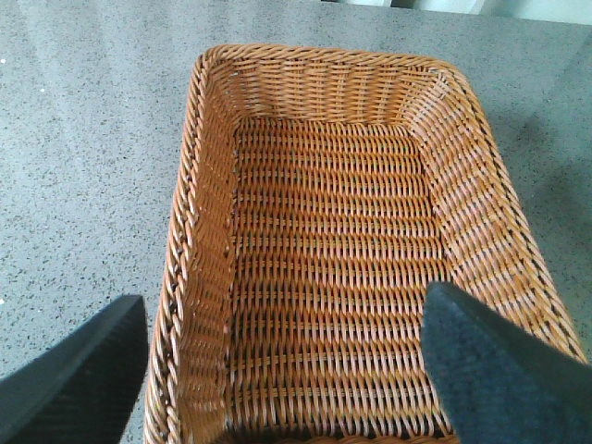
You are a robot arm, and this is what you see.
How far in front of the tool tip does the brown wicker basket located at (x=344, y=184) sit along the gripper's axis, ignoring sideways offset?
272 mm
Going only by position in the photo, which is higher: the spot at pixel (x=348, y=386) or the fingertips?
The fingertips
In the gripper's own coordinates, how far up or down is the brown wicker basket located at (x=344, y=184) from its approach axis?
Down by 49 mm
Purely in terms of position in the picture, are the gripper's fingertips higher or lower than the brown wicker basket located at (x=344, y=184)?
Lower
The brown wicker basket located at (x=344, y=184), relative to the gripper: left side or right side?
Right
